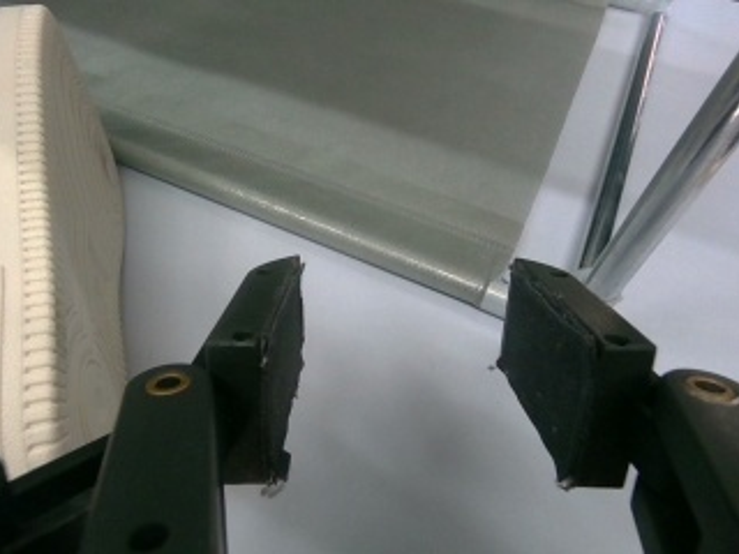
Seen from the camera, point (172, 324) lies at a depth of 163 mm.
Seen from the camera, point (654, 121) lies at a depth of 240 mm.
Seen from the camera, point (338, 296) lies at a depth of 173 mm.
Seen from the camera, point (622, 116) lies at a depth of 241 mm.
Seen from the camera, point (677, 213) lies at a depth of 121 mm.
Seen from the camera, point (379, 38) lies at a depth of 274 mm.
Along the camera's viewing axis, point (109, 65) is 246 mm out.
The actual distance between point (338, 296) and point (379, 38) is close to 171 mm.
